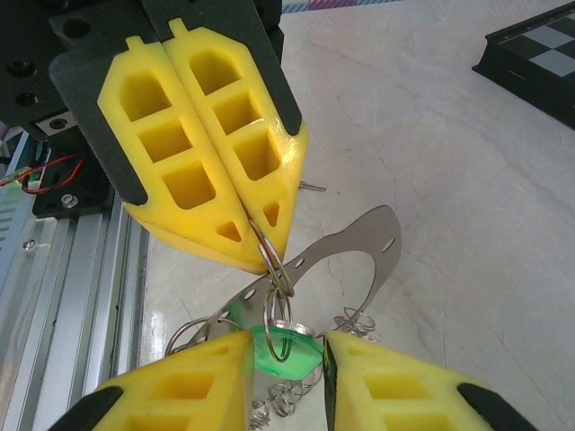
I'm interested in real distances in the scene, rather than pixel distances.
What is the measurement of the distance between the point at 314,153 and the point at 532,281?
0.219m

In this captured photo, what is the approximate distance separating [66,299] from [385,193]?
287 mm

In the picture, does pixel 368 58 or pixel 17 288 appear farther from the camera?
pixel 368 58

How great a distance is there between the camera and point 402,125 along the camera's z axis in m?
0.386

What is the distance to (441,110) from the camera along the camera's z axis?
39.9cm

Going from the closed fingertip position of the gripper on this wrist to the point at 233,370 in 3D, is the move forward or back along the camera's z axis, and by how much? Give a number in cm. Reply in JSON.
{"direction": "back", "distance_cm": 2.3}

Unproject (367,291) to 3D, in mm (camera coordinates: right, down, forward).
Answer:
(65, 58, 273)

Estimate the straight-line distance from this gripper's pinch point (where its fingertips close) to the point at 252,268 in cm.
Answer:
2.4

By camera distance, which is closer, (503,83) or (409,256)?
(409,256)

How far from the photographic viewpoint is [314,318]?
0.859ft

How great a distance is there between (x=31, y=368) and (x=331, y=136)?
328 millimetres

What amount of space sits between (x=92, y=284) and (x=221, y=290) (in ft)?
0.351

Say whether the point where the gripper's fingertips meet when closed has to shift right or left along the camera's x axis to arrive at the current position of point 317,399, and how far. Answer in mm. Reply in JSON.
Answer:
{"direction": "right", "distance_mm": 21}

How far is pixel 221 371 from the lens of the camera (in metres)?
0.070

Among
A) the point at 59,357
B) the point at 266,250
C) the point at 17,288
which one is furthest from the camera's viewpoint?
the point at 17,288

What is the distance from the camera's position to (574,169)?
0.339 m

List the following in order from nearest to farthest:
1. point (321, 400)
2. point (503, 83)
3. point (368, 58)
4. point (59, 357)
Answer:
point (321, 400) → point (59, 357) → point (503, 83) → point (368, 58)

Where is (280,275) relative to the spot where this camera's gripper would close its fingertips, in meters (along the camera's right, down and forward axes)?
(-0.002, -0.019, 0.004)

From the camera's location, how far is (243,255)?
0.300 ft

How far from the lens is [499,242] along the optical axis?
0.962ft

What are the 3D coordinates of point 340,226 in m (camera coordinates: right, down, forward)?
(0.050, 0.009, 0.309)

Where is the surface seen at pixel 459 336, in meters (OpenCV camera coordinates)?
(0.126, 0.085, 0.250)

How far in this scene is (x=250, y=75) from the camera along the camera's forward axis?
0.091 meters

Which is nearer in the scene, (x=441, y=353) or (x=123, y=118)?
(x=123, y=118)

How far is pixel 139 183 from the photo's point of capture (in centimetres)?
8.5

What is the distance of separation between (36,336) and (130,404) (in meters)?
0.262

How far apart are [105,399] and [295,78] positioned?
44.0cm
